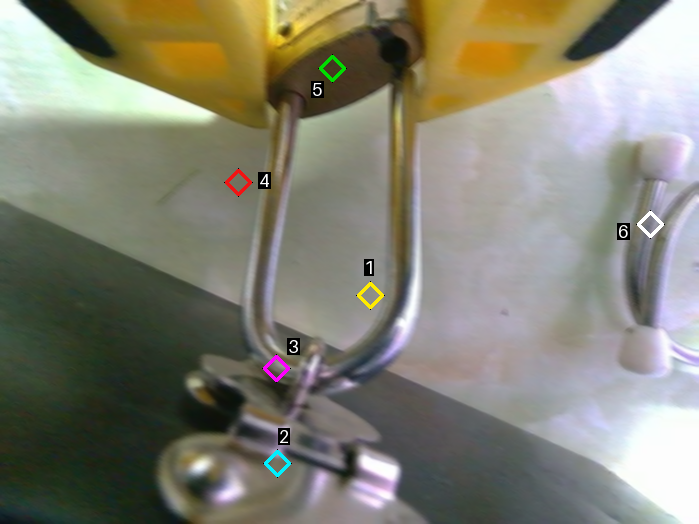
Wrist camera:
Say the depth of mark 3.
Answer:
About 5.5 centimetres.
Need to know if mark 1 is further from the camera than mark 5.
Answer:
Yep.
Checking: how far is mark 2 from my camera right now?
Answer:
About 4.2 centimetres.
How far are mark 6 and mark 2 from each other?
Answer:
About 12.4 centimetres.
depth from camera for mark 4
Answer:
About 10.1 centimetres.
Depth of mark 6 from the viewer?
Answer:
About 12.0 centimetres.
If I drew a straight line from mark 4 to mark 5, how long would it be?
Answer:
About 4.0 centimetres.
